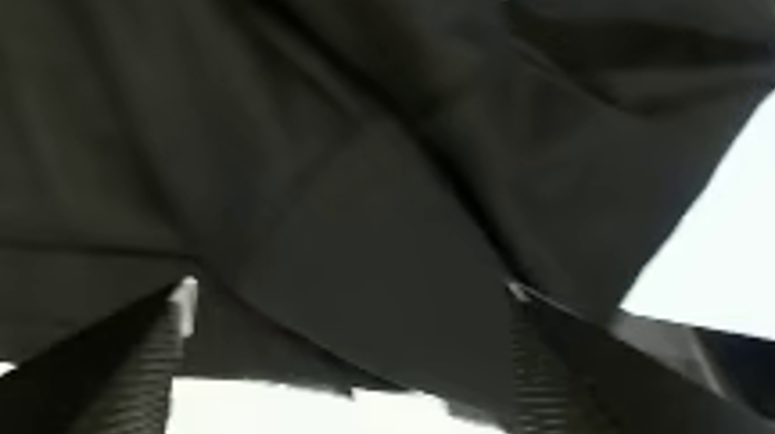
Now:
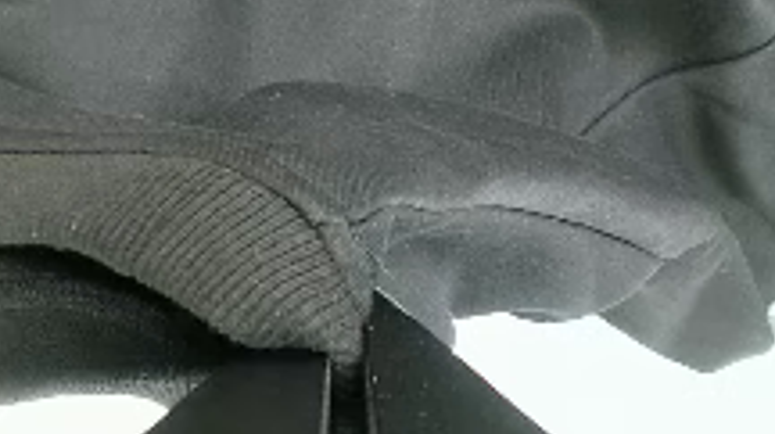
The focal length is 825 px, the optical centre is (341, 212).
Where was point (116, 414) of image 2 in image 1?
out of view
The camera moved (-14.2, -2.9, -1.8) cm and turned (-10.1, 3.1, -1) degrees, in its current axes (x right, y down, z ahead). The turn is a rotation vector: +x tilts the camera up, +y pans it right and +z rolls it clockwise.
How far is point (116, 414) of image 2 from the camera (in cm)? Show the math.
Match in image 1: out of view, so can't triangulate
Depth ≈ 38.4 cm
